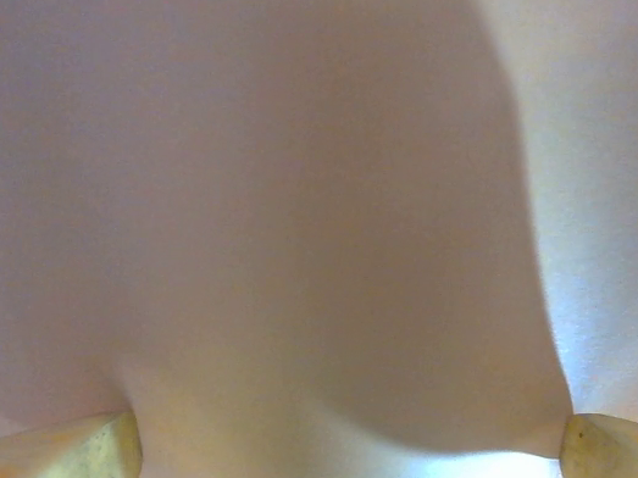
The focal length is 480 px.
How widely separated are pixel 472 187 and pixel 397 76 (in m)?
0.020

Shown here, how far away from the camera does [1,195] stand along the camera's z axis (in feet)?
0.261

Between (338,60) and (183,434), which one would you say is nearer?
(338,60)

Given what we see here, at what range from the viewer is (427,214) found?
0.075 metres

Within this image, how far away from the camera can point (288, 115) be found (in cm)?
7.2

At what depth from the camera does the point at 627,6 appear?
0.210ft

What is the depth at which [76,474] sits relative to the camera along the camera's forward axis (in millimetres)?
75

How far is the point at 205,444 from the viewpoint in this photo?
93mm

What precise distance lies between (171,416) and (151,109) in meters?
0.056

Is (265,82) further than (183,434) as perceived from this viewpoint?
No

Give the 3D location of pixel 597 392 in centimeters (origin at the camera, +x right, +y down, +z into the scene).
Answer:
(5.1, 2.8, 8.4)

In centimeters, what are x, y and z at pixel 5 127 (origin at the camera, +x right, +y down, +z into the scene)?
(-4.8, -1.7, 7.6)

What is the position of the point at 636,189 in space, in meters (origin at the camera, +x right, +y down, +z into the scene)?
(0.049, -0.008, 0.072)

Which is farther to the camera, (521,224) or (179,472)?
(179,472)

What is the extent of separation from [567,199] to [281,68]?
0.157 ft

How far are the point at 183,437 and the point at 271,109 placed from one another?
0.064 metres

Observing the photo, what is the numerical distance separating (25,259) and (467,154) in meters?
0.075

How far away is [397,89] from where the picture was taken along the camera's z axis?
0.070m

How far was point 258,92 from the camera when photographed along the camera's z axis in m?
0.071

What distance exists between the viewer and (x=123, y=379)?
8.9cm

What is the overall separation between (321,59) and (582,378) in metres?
0.071
